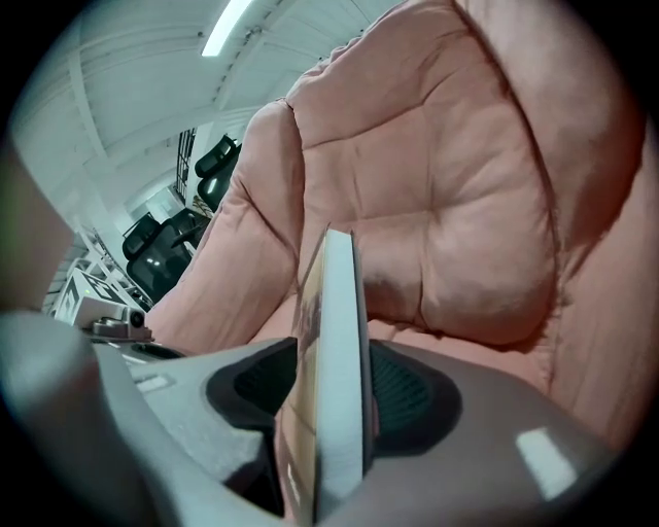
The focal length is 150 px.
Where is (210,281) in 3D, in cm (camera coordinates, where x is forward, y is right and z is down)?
(23.7, -21.1, 2.9)

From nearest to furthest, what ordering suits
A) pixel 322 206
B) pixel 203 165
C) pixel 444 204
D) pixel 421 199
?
pixel 444 204, pixel 421 199, pixel 322 206, pixel 203 165

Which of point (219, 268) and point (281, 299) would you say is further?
point (281, 299)

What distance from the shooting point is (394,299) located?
19.2cm

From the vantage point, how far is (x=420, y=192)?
0.159 m

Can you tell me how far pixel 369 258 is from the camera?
0.216m

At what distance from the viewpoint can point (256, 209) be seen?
303 millimetres

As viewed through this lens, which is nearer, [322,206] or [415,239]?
[415,239]

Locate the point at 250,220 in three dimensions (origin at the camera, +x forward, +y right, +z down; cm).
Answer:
(29.0, -16.0, -9.0)

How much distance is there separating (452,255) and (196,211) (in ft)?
22.037

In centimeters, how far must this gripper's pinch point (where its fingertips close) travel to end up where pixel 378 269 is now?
13.1

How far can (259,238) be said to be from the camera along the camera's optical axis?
288mm

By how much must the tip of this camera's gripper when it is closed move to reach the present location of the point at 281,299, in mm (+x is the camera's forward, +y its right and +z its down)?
(192, -88, 15)

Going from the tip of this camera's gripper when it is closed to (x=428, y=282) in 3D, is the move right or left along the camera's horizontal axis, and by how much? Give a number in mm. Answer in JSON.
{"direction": "right", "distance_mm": 116}

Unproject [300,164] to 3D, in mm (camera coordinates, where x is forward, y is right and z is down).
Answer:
(290, -61, -211)

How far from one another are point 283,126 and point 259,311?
39.2cm

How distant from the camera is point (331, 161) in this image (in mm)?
237

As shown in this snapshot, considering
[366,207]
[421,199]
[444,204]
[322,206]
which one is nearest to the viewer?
[444,204]

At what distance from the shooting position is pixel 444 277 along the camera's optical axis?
0.137 metres

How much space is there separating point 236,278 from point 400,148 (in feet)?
1.054

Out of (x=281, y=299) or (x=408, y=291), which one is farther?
(x=281, y=299)

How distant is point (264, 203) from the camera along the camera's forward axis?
296 mm

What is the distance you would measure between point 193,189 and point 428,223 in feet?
20.272

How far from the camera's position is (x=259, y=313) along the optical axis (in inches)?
10.64

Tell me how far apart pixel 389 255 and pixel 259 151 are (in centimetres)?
33.7

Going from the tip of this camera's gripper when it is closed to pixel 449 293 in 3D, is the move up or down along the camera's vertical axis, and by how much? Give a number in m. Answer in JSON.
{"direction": "up", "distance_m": 0.024}

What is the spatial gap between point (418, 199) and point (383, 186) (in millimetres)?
51
